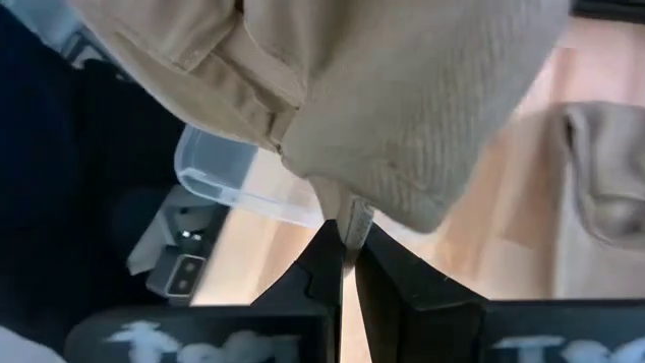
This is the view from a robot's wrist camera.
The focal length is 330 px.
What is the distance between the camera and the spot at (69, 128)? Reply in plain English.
It's 25.1 inches away.

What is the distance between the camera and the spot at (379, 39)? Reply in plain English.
It's 3.4 inches away.

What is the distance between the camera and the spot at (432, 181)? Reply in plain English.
It's 3.2 inches away.

